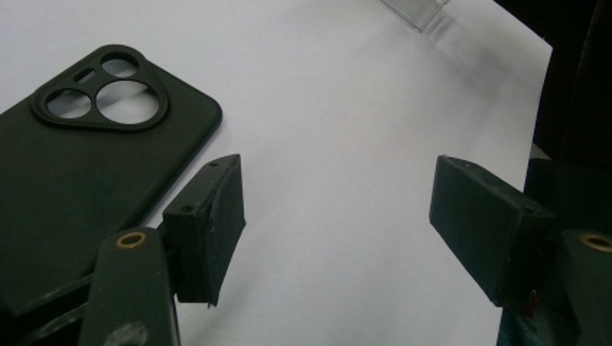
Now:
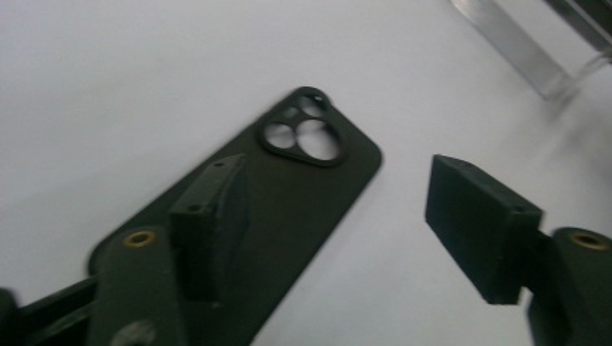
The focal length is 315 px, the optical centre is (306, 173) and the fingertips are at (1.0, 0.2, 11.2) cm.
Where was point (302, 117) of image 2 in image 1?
[101, 80]
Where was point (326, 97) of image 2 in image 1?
[137, 52]
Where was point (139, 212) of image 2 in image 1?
out of view
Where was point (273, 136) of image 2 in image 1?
[58, 106]
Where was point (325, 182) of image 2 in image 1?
[139, 147]
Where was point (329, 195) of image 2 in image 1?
[145, 161]
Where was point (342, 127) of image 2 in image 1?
[161, 83]
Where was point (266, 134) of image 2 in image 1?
[47, 106]
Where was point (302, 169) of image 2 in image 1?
[103, 138]
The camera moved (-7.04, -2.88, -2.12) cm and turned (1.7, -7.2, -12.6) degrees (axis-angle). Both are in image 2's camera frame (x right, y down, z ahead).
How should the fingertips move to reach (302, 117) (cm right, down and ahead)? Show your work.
Same point in image 1: (101, 80)
Lens distortion: small
Without the rotation = (101, 80) rotated by (-1.7, 7.2, 12.6) degrees = (176, 61)
Shift in x = 176 − 302 = -126 px
Pixels from centre = 176 − 306 = -130 px
Depth = (focal length × move right − pixels from centre × move ahead) / shift = (315 × (-7.04) − (-130) × (-2.12)) / (-126) = (-2217.6 − 275.6) / (-126) = -2493.2 / (-126) = 19.8 cm
Right of the camera = (x − centre x) × depth / focal length = (302 − 306) × 19.8 / 315 = -0.3 cm
Down from the camera = (y − centre y) × depth / focal length = (117 − 173) × 19.8 / 315 = -3.5 cm
Offset = (right, down, depth) − fingertips = (-0.3, -3.5, 19.8) − (1.0, 0.2, 11.2) = (-1.3, -3.7, 8.6) cm
Is that point where the fingertips would close? no
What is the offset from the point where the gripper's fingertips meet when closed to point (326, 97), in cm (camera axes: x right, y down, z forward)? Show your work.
Same point in image 1: (137, 52)
Lens distortion: small
Without the rotation = (137, 52) rotated by (-1.7, 7.2, 12.6) degrees = (213, 41)
Shift in x = 213 − 326 = -113 px
Pixels from centre = 213 − 306 = -93 px
Depth = (focal length × move right − pixels from centre × move ahead) / shift = (315 × (-7.04) − (-93) × (-2.12)) / (-113) = (-2217.6 − 197.16) / (-113) = -2414.76 / (-113) = 21.4 cm
Right of the camera = (x − centre x) × depth / focal length = (326 − 306) × 21.4 / 315 = 1.4 cm
Down from the camera = (y − centre y) × depth / focal length = (97 − 173) × 21.4 / 315 = -5.2 cm
Offset = (right, down, depth) − fingertips = (1.4, -5.2, 21.4) − (1.0, 0.2, 11.2) = (0.4, -5.4, 10.2) cm
Is that point where the fingertips would close? no
